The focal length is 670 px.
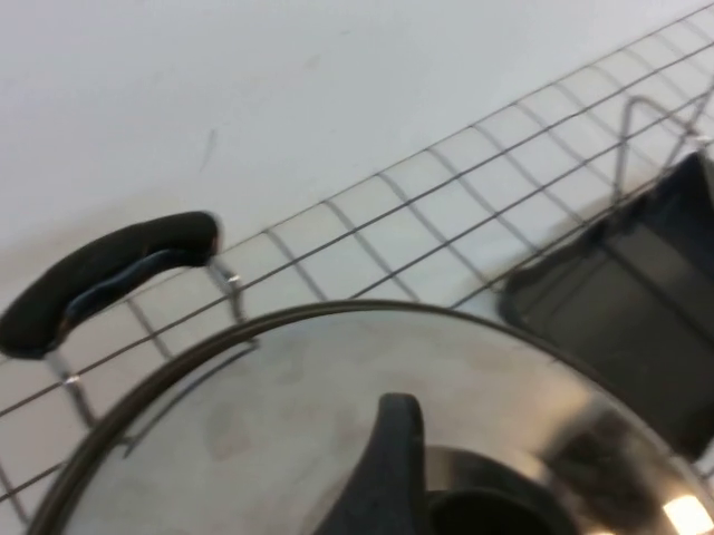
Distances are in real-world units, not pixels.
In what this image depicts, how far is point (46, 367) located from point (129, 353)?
0.046 m

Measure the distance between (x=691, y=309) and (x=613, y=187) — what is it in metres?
0.128

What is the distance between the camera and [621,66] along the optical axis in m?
0.643

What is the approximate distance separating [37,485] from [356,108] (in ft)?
0.927

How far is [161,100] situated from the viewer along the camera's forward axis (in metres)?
0.325

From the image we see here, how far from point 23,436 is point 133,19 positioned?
23.0 centimetres

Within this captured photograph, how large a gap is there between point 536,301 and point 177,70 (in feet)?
0.915

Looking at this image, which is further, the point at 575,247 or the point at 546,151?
the point at 546,151

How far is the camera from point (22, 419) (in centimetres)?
37.5

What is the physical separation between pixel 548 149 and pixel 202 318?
1.086 feet

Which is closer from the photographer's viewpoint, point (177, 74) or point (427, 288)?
point (177, 74)

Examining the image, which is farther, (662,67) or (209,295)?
(662,67)

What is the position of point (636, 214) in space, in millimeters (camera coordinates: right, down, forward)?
(221, -48, 529)

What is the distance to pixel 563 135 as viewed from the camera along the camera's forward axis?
0.597 meters

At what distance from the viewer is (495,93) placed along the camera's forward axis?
0.528 meters

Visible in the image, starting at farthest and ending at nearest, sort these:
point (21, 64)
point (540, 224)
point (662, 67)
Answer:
point (662, 67), point (540, 224), point (21, 64)

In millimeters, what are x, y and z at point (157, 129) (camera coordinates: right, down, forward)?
(-97, -73, 336)

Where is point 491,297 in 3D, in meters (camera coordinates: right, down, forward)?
(0.096, 0.014, 0.470)

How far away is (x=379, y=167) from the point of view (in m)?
0.498

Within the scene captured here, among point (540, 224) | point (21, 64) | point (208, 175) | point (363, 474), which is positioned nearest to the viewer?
point (363, 474)

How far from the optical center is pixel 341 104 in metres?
0.415

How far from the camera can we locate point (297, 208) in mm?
459

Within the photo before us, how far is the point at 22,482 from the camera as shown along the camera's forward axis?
1.161 ft
